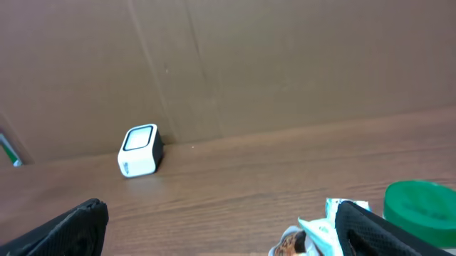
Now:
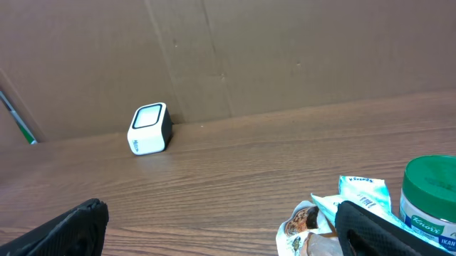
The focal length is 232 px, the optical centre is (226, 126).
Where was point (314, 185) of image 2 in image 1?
[302, 207]
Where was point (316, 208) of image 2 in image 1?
[303, 232]
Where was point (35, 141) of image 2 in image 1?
[18, 161]
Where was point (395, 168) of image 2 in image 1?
[378, 189]
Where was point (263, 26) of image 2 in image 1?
[251, 52]
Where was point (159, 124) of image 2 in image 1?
[150, 146]
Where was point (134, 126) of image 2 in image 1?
[125, 149]
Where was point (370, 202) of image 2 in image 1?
hidden
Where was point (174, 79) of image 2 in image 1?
[165, 101]
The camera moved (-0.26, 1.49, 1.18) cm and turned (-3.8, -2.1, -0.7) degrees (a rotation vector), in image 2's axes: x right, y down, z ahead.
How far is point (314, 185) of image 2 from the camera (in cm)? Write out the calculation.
In image 1: (302, 207)
Lens distortion: small
Corrected for the turn = (302, 207) rotated by (3.8, 2.1, 0.7) degrees = (309, 192)
Shift in y = 192 − 185 = 7 px, too small to triangulate
Estimated depth ≈ 34.5 cm
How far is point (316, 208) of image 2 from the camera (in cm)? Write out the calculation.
In image 1: (303, 232)
Lens distortion: small
Corrected for the turn = (303, 232) rotated by (3.8, 2.1, 0.7) degrees = (309, 216)
Shift in y = 216 − 208 = 8 px, too small to triangulate
Estimated depth ≈ 23.5 cm
